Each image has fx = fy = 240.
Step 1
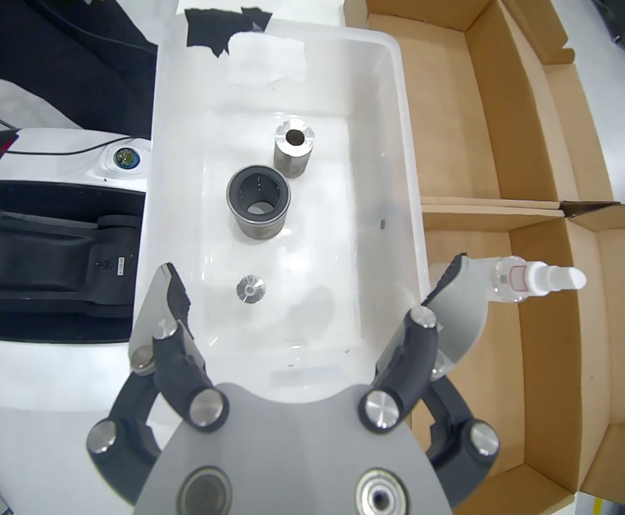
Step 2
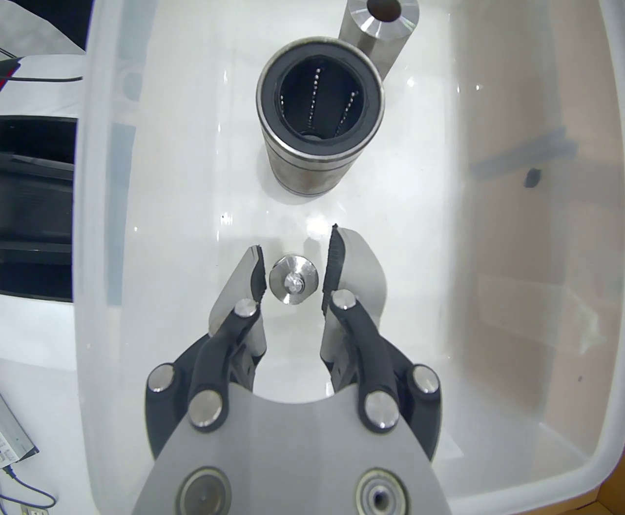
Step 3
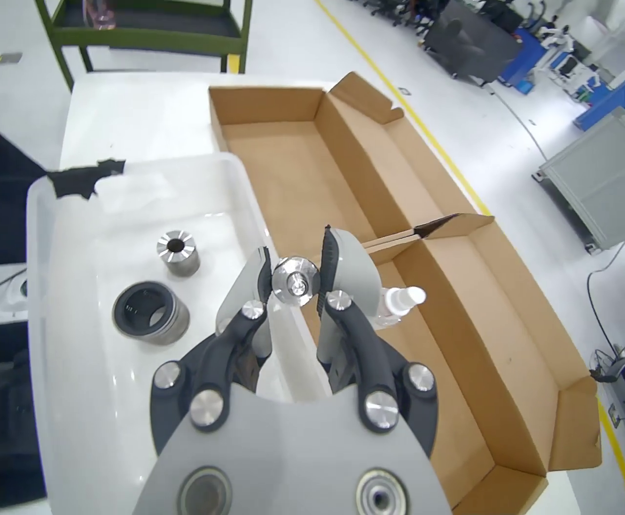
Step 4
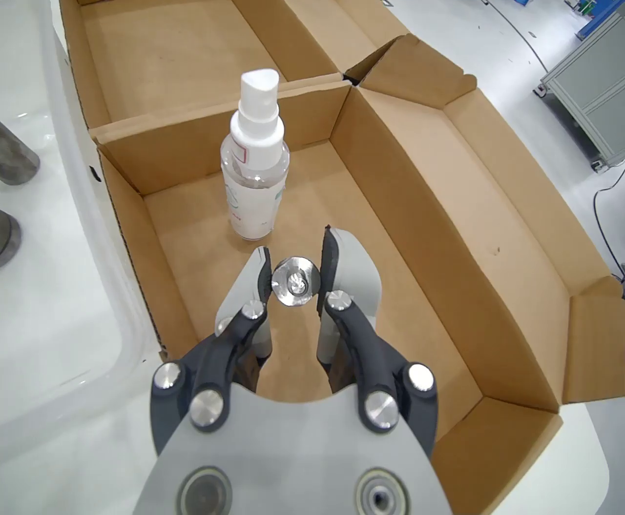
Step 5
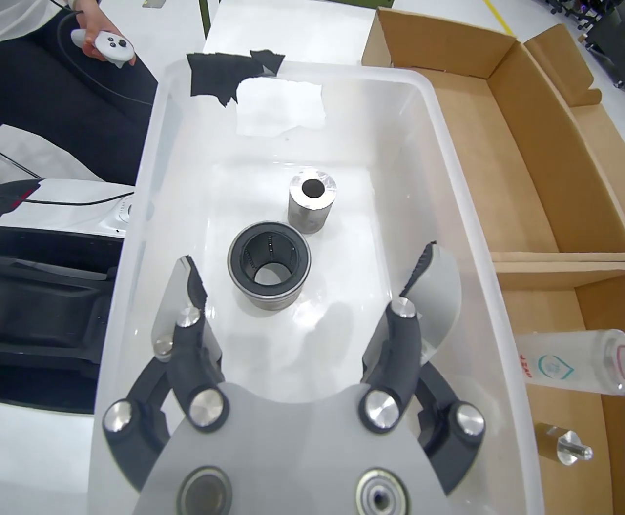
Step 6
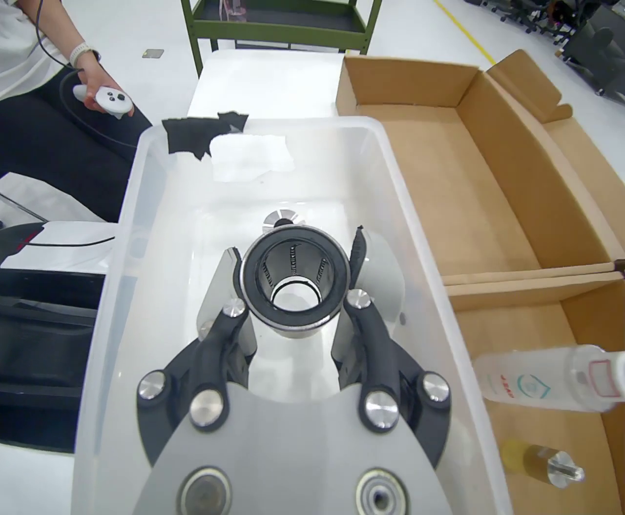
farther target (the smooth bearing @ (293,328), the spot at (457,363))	spot at (457,363)
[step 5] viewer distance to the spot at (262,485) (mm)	45
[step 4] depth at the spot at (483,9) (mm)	2026
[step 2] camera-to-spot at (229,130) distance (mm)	153
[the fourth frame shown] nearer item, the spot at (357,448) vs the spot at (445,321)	spot at (357,448)
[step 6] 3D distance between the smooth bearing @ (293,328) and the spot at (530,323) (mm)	270
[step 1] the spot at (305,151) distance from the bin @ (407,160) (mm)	90
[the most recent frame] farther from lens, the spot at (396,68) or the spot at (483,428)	spot at (396,68)
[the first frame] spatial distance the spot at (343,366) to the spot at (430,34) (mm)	476
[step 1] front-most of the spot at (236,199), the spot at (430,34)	spot at (236,199)
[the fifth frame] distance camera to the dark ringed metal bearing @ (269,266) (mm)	205
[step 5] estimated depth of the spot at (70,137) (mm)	461
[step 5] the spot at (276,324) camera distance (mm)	196
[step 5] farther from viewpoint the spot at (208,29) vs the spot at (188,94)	spot at (208,29)
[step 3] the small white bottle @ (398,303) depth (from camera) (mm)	203
